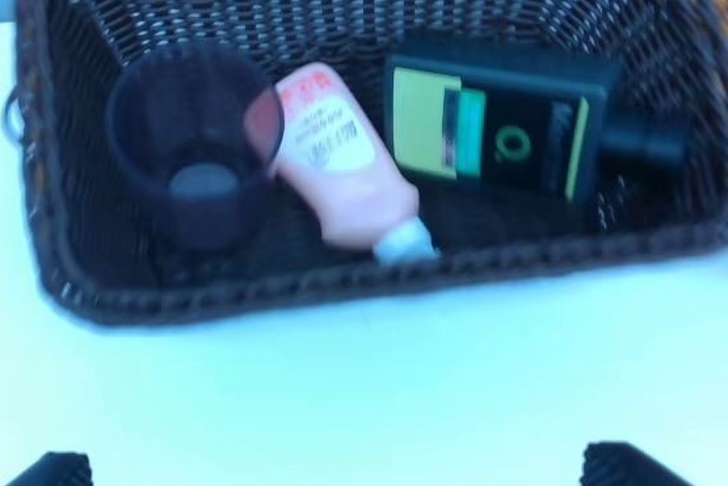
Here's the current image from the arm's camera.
Measured only along the gripper's pointing direction, how far away from the fingertips is the dark brown basket located at (322, 281)? ~18.0 cm
In the left-right direction, how far is the mauve cup located at (188, 156) from the fingers? left 6.6 cm
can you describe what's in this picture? a dark woven basket sits on a pale, bluish-white surface, holding a dark see-through cup, a pink bottle and a dark bottle with a green and yellow label. the tips of two dark gripper fingers show at the bottom corners, and the image is a bit blurry.
Is the pink bottle located at (341, 171) sitting left or right of the fingertips? right
How far forward is the pink bottle located at (341, 171), measured from the fingertips along where the gripper points? ~25.7 cm
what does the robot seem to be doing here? probably picking items from or placing them in a basket
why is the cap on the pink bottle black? it isn't black, the pink bottle's cap is a whitish color.
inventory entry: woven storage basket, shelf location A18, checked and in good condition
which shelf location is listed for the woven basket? the woven basket is listed at shelf location A18.
